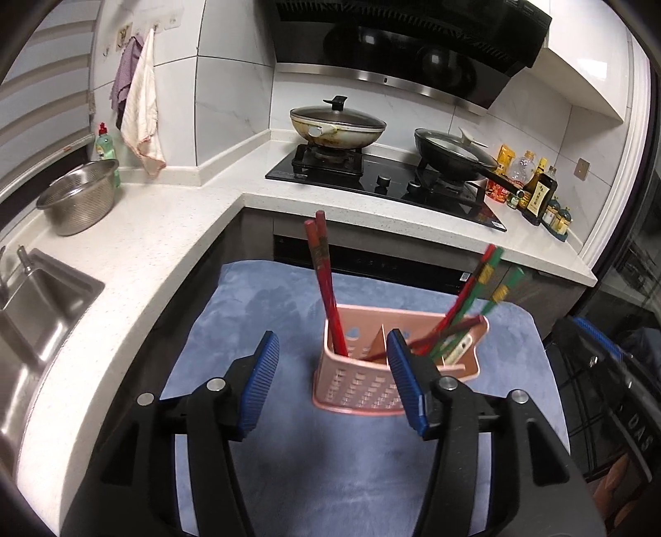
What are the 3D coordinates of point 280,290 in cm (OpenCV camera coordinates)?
(-8.8, 3.8, 43.6)

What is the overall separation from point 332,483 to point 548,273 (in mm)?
855

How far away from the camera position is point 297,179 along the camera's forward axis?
2.170 feet

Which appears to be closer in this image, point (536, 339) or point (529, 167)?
point (536, 339)

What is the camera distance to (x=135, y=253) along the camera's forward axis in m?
0.365

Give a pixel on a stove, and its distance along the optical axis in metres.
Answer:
[384, 186], 0.688 metres

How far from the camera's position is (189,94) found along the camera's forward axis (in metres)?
0.430

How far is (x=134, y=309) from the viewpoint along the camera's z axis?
0.281 m

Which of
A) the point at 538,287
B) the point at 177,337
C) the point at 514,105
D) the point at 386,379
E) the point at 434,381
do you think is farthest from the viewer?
the point at 514,105

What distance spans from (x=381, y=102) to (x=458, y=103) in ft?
1.064

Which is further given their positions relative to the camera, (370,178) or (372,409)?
(370,178)

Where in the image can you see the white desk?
[165,240]

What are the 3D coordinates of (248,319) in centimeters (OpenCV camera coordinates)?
(-13.0, 8.1, 38.0)

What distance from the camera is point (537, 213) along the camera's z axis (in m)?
0.767

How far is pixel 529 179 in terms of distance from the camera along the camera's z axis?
840 millimetres

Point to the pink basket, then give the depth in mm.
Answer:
(374, 374), 212 mm

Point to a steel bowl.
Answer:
[77, 196]

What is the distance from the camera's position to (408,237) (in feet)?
2.045

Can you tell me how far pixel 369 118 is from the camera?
724mm

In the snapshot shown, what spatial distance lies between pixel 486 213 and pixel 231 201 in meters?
0.773

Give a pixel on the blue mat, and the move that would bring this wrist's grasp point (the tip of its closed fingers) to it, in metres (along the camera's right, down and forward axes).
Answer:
(265, 298), offset (-0.111, 0.015, 0.286)

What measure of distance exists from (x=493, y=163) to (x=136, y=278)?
3.365 ft
